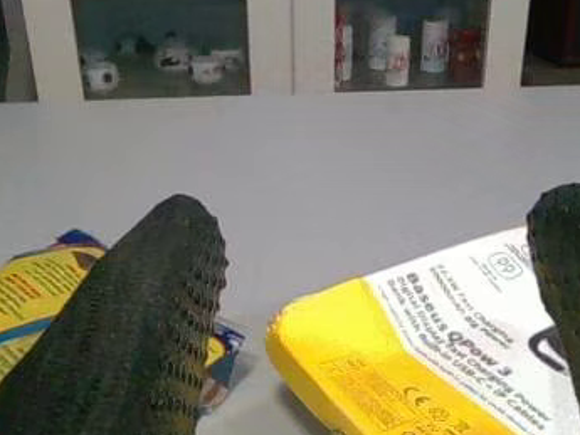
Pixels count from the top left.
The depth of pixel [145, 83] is 105.6 centimetres.
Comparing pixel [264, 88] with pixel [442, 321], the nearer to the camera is pixel [442, 321].
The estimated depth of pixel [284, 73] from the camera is 101.4 centimetres.
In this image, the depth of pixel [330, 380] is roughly 20.7 centimetres.
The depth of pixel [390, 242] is 34.9 centimetres.
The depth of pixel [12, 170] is 45.5 centimetres.
